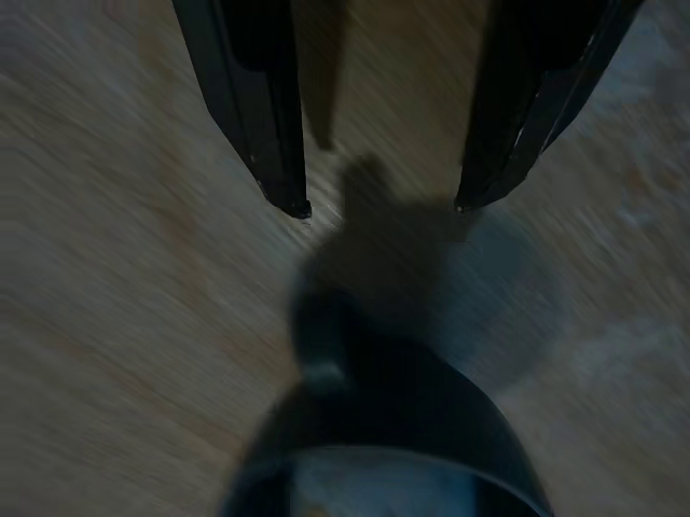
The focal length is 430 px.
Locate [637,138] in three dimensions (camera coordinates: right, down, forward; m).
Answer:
(0.073, -0.033, 0.105)

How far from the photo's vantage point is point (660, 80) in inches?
3.83

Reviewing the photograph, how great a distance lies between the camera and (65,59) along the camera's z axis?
0.370ft

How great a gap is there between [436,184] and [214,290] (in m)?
0.085

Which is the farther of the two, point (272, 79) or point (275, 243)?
point (275, 243)

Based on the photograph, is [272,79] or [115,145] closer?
[272,79]

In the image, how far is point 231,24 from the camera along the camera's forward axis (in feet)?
0.202

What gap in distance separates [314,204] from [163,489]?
7.89 inches

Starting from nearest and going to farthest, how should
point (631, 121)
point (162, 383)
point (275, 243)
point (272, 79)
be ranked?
point (272, 79)
point (631, 121)
point (275, 243)
point (162, 383)

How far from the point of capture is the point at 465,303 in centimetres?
14.0

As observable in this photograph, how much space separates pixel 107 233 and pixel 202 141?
5.2cm

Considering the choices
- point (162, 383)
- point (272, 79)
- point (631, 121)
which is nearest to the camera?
point (272, 79)

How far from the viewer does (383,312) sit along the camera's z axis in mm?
146

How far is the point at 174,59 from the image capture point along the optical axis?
0.109 meters

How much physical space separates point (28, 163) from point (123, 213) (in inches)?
1.25

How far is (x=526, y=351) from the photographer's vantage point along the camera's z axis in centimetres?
14.7

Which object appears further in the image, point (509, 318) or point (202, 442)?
point (202, 442)

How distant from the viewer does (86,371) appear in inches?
7.28

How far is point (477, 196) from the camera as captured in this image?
0.341ft

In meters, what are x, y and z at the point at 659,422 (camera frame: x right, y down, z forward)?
(0.118, 0.058, 0.158)

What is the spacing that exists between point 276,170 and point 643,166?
0.309 ft

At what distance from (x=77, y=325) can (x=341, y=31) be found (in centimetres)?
15.1

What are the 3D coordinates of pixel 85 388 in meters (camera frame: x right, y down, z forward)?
(-0.120, 0.055, 0.192)
